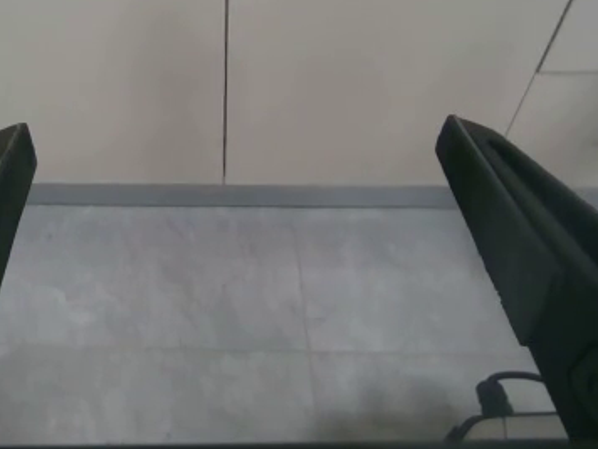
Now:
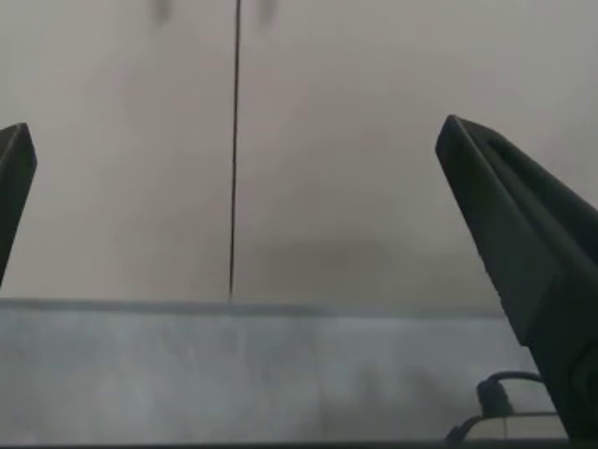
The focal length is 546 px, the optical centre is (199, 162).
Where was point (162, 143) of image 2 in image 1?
[169, 26]
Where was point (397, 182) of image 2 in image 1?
[350, 63]
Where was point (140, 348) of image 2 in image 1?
[147, 233]
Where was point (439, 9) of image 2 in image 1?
out of view
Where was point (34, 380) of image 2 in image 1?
[59, 255]
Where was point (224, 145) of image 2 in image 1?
[216, 27]
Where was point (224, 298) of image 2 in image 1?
[217, 179]
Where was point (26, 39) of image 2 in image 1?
out of view
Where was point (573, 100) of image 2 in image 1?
out of view
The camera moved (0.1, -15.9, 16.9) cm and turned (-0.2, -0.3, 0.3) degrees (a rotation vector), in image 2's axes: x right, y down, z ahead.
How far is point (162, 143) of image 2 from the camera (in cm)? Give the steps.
Match in image 1: (169, 26)
Lens distortion: small
Corrected for the turn = (169, 26) rotated by (0.2, 0.3, -0.3) degrees = (171, 24)
Parallax in y = 24 - 143 = -119 px
Pixels from centre = 24 - 162 = -138 px
Depth = (focal length × move down - pixels from centre × move ahead) / parallax = (546 × (-15.9) - (-138) × 16.9) / (-119) = (-8681.4 - (-2332.2)) / (-119) = -6349.2 / (-119) = 53.4 cm
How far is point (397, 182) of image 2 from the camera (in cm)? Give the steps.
Match in image 1: (350, 63)
Lens distortion: small
Corrected for the turn = (350, 63) rotated by (0.2, 0.3, -0.3) degrees = (353, 60)
Parallax in y = 60 - 182 = -122 px
Pixels from centre = 60 - 162 = -102 px
Depth = (focal length × move down - pixels from centre × move ahead) / parallax = (546 × (-15.9) - (-102) × 16.9) / (-122) = (-8681.4 - (-1723.8)) / (-122) = -6957.6 / (-122) = 57.0 cm
